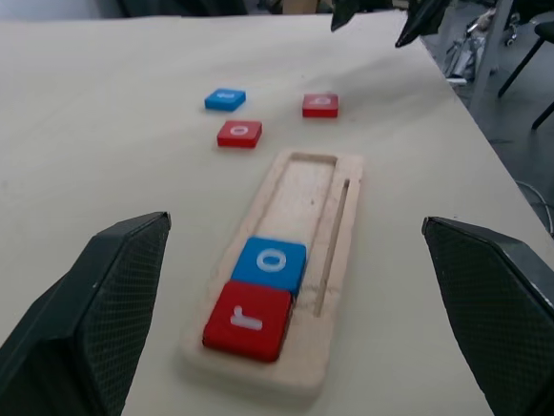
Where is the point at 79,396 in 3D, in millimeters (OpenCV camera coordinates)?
(-33, 32, 62)

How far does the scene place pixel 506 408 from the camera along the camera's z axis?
0.227ft

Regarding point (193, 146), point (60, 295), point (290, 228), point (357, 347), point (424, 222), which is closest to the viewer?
point (60, 295)

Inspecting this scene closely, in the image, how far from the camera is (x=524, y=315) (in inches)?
2.59

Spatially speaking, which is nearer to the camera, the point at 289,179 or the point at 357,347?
the point at 357,347

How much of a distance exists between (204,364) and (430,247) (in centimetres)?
10.2

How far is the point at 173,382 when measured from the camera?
15.1 cm

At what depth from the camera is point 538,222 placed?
225 mm

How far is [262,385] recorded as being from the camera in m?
0.147

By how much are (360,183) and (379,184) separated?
0.042 ft

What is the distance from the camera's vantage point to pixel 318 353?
0.153 metres

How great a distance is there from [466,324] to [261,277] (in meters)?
0.108

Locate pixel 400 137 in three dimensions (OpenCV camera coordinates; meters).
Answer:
(0.102, -0.058, 0.314)

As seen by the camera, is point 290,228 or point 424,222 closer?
point 424,222

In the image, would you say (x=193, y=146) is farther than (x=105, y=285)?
Yes

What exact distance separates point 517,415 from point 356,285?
12.0cm

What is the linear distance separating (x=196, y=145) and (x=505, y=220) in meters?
0.229

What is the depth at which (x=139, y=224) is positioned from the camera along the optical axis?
84 mm

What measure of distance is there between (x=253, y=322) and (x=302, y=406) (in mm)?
38

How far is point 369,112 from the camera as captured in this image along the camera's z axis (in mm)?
356

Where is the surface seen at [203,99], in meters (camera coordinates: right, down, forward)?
(-0.077, -0.114, 0.394)

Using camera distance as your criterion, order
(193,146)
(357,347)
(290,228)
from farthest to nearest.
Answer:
(193,146), (290,228), (357,347)

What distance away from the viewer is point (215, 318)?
16.0 centimetres
